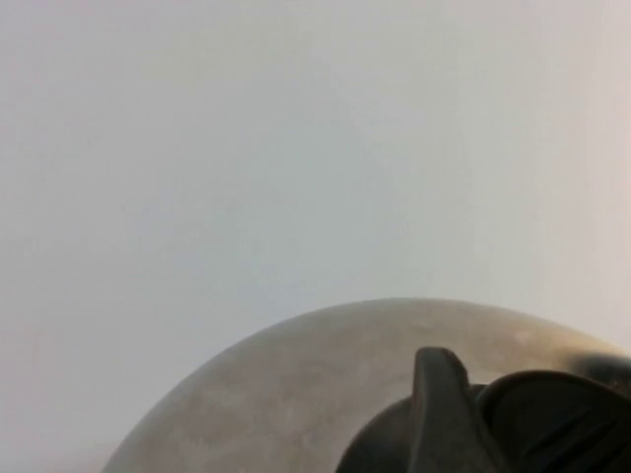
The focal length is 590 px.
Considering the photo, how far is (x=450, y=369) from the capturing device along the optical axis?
4.04 inches

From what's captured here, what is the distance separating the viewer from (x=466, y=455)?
76 millimetres
